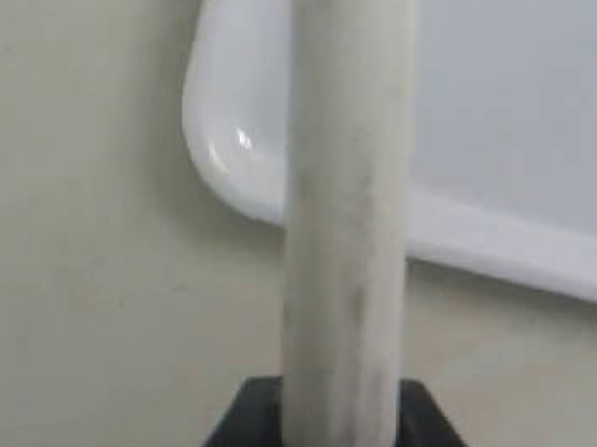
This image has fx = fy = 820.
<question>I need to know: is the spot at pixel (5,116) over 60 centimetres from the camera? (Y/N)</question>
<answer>N</answer>
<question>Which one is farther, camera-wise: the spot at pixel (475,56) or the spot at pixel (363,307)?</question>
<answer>the spot at pixel (475,56)</answer>
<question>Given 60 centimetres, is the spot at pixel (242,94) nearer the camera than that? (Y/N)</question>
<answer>Y</answer>
